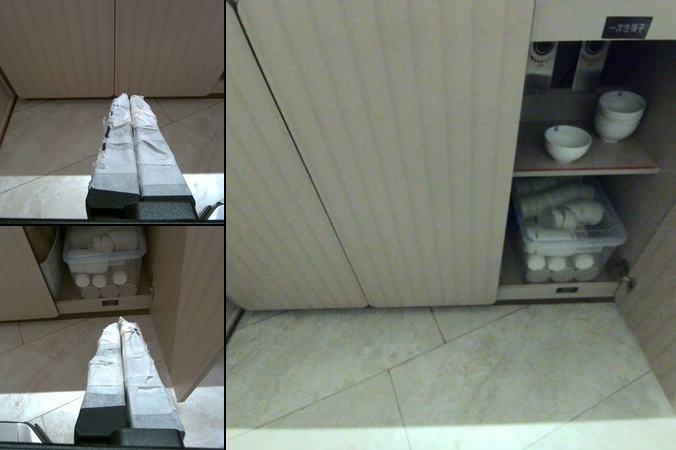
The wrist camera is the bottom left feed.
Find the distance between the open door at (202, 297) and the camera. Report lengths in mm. 403
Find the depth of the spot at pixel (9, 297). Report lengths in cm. 76.7
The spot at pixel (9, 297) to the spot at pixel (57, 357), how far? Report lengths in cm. 30.5
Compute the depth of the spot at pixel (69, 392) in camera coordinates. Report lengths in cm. 73.8
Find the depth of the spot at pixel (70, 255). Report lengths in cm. 71.7
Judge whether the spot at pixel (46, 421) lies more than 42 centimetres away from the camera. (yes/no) Yes.
